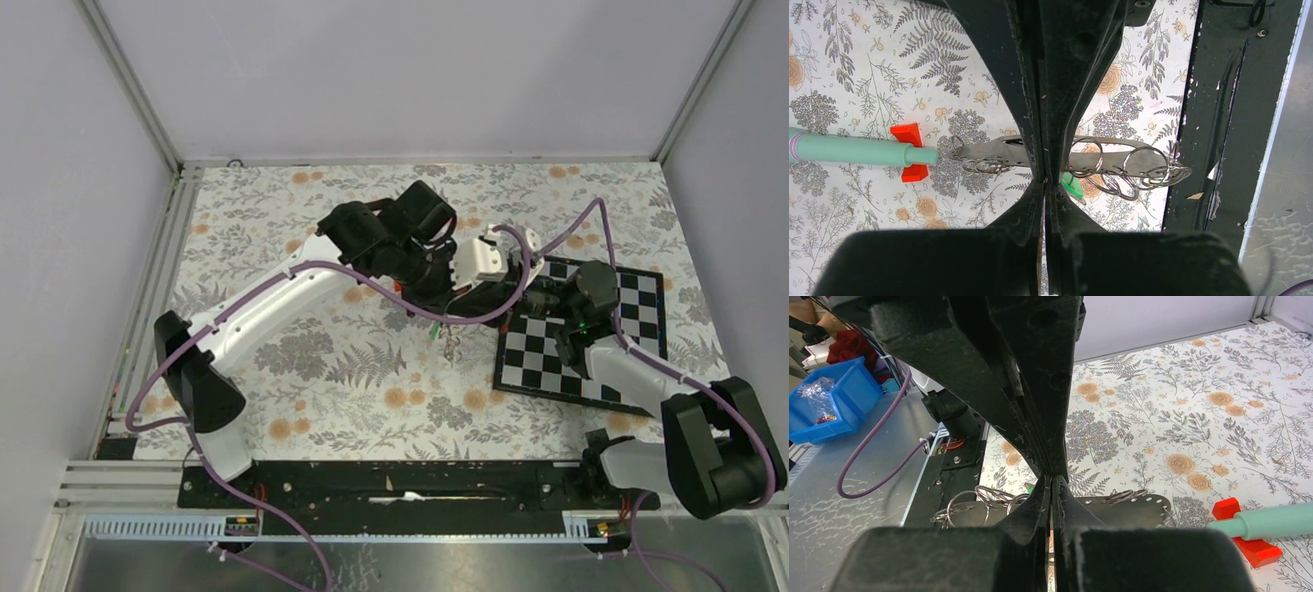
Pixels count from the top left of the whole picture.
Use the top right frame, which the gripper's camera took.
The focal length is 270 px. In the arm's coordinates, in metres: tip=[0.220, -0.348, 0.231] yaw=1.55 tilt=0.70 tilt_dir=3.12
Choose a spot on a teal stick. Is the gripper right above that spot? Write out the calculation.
Teal stick: pixel (851, 150)
Where the gripper would land: (1050, 136)
Offset right in the picture ≈ -0.252 m
Offset up in the picture ≈ -0.014 m
Picture right, in the arm's axes = (cos(yaw), sin(yaw)) = (cos(1.55), sin(1.55)) = (0.021, 1.000)
Picture up, in the arm's axes = (-sin(yaw), cos(yaw)) = (-1.000, 0.021)
Move = offset right × picture right + offset up × picture up = -0.252 × (0.021, 1.000) + (-0.014) × (-1.000, 0.021) = (0.009, -0.252) m
Target = tip + move = (0.220, -0.348) + (0.009, -0.252) = (0.229, -0.600) m
Distance to move = √(0.009² + (-0.252)²) = 0.252 m
Lined up (within 0.02 m)? 0.252 ≥ 0.02, so no
